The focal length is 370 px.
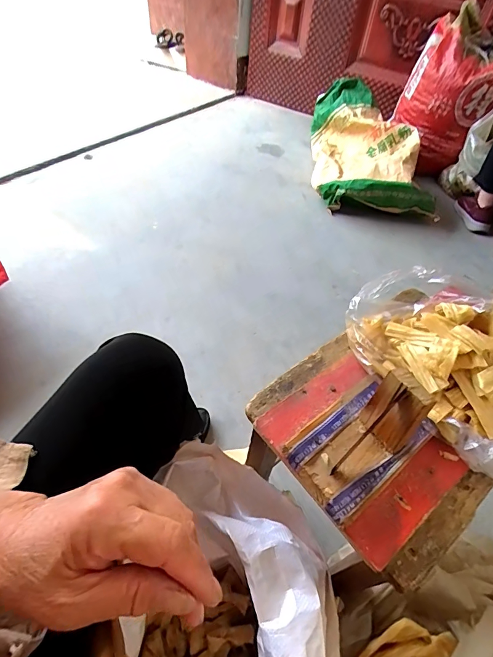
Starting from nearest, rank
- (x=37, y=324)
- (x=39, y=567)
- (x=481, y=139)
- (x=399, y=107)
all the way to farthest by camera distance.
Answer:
1. (x=39, y=567)
2. (x=37, y=324)
3. (x=481, y=139)
4. (x=399, y=107)

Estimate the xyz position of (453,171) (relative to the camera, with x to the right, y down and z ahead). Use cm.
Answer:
(90.4, -68.4, 161.9)

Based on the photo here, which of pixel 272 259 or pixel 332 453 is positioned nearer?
pixel 332 453

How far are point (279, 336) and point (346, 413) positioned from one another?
0.67 meters

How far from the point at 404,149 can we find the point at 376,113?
0.25m

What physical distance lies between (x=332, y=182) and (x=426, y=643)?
4.435 feet

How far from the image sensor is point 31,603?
0.586ft

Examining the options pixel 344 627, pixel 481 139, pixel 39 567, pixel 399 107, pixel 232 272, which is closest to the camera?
pixel 39 567

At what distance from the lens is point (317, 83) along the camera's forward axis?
2035 mm

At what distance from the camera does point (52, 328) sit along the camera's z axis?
1024mm

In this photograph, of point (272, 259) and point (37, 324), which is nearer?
point (37, 324)

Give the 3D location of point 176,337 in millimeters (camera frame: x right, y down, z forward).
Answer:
(-195, 25, 1035)

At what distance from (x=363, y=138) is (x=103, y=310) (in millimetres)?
1325

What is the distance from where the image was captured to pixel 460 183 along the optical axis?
1.57 metres

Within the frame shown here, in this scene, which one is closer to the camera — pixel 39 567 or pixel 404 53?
pixel 39 567

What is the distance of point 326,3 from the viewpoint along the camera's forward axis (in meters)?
1.84

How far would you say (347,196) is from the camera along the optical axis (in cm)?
141.3

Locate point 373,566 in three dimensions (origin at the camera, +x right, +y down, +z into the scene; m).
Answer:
(0.109, 0.203, 0.315)

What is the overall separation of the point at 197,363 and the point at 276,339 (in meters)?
0.23

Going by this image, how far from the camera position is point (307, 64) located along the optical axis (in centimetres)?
209.3

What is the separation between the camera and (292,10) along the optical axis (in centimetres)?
201.1

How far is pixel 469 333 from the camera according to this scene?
40.4 cm
